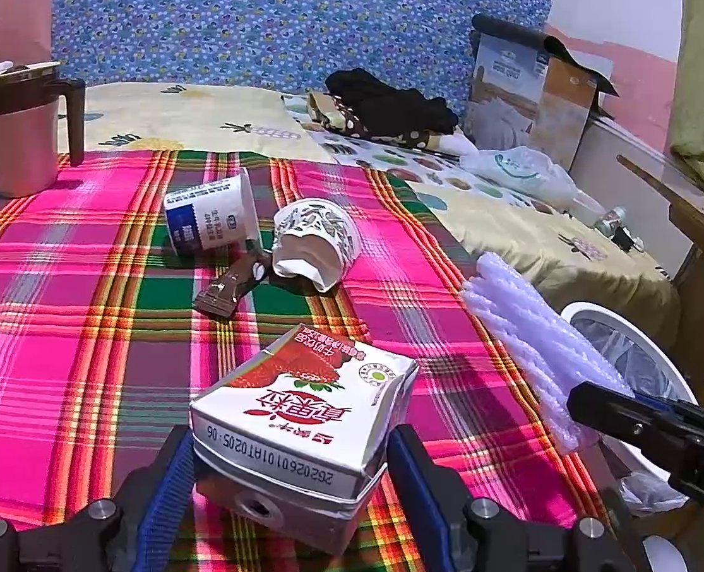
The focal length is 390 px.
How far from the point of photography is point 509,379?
0.825 feet

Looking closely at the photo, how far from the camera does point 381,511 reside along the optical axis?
0.15 m

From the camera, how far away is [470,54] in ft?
4.39

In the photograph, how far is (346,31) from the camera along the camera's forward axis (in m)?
1.20

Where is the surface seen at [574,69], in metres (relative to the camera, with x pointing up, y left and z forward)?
(0.745, -0.774, 1.010)

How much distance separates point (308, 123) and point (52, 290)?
1005 millimetres

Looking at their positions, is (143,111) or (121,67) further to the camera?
(121,67)

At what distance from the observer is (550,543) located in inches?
2.49

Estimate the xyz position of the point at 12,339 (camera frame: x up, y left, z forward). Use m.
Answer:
(-0.025, 0.191, 0.157)

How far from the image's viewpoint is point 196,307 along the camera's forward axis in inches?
8.73

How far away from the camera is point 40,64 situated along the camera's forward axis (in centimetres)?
25.1

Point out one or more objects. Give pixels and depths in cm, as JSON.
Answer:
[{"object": "strawberry milk carton", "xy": [305, 418], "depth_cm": 9.7}, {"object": "yogurt cup", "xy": [210, 217], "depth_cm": 24.1}, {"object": "patterned paper cup", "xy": [314, 241], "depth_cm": 25.5}, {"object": "brown wrapper", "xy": [230, 285], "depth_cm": 23.4}, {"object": "pink lidded mug", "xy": [22, 135], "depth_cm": 24.7}, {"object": "cardboard box", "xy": [533, 84], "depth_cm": 107.4}]

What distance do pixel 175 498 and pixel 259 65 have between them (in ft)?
4.71

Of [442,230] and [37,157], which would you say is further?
[442,230]

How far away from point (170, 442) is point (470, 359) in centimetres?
21.1

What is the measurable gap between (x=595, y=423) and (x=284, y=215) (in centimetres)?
22.8

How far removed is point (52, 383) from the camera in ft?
0.48

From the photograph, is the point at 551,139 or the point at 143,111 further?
the point at 551,139
